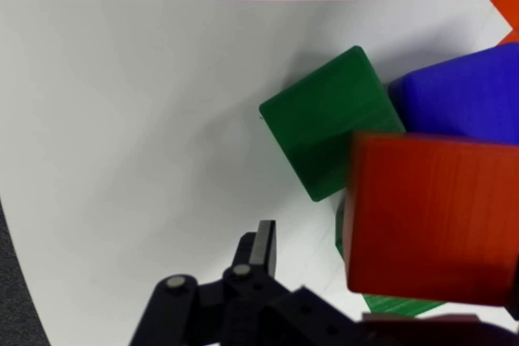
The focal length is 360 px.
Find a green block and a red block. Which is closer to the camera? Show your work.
Green block: at (336, 103), depth: about 15.0 cm
Red block: at (440, 188), depth: about 10.5 cm
Comparison: 10.5 < 15.0
Answer: red block
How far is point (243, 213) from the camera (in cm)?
21.8
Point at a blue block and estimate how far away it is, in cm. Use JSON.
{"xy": [463, 96], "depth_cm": 14.6}
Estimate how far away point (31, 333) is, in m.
1.138
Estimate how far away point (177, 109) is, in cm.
20.8
